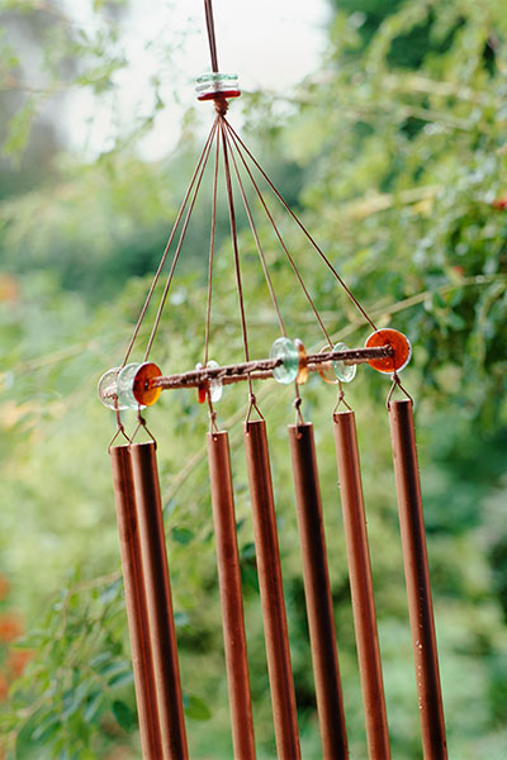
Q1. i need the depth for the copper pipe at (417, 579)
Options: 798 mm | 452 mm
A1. 798 mm

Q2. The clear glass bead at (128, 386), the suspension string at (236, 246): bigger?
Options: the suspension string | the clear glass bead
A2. the suspension string

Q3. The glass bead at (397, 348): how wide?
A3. 29 mm.

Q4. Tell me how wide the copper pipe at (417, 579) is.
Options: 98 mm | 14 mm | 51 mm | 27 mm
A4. 14 mm

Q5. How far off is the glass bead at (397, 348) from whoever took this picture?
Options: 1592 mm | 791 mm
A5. 791 mm

